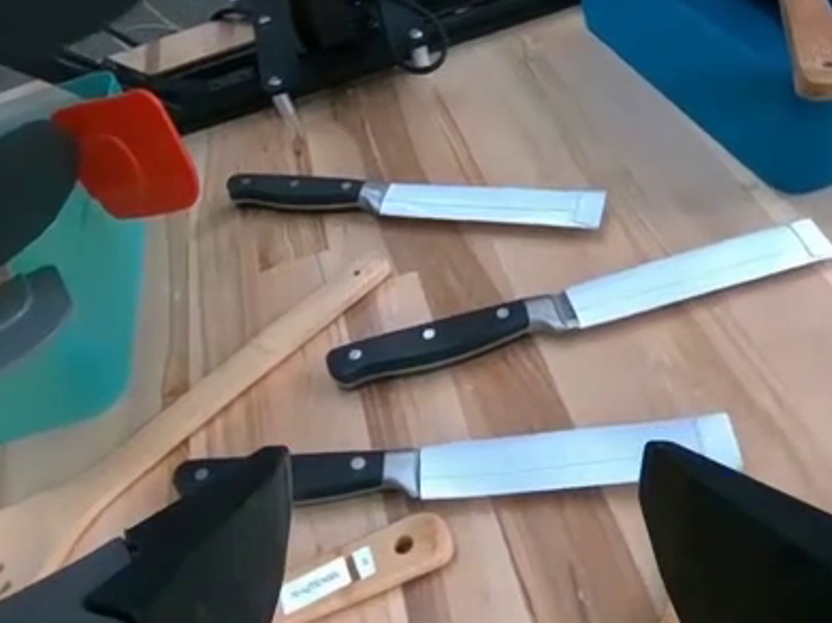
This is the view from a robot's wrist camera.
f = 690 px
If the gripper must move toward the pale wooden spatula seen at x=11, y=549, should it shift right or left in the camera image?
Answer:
Left
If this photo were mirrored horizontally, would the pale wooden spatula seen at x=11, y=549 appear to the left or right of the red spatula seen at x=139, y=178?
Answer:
Right
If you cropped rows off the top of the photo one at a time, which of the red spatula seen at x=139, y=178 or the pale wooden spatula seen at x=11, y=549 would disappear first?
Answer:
The red spatula
